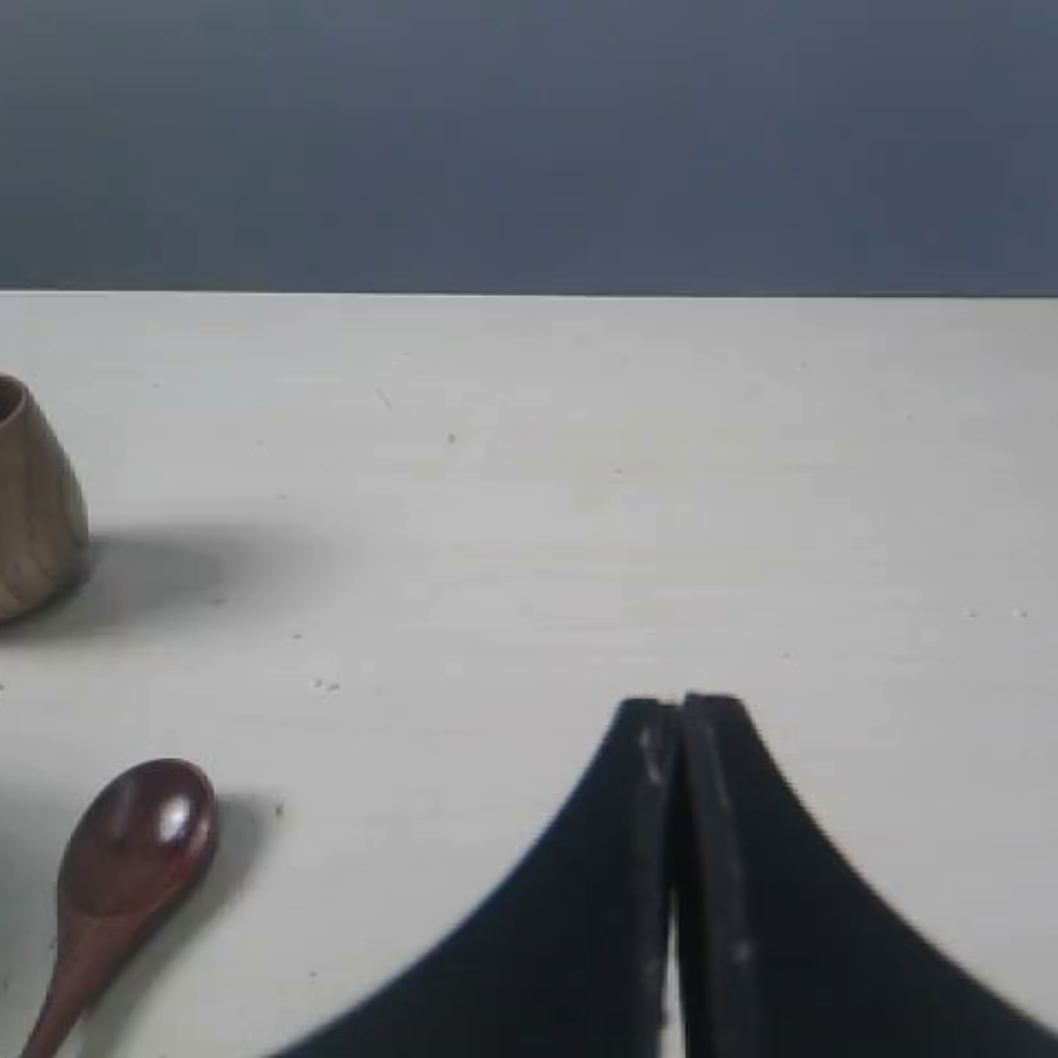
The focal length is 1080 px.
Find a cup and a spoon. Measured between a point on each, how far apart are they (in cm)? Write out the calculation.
Cup: pixel (38, 530), depth: about 38.9 cm
Spoon: pixel (142, 847), depth: about 30.8 cm
Difference in the image plane: about 11.5 cm
Depth difference = 38.9 - 30.8 = 8.1 cm
Total distance = sqrt(difference in the image plane^2 + depth difference^2) = sqrt(11.5^2 + 8.1^2) = 14.1 cm
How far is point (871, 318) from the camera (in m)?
0.666
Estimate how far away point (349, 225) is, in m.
0.816
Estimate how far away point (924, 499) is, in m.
0.497
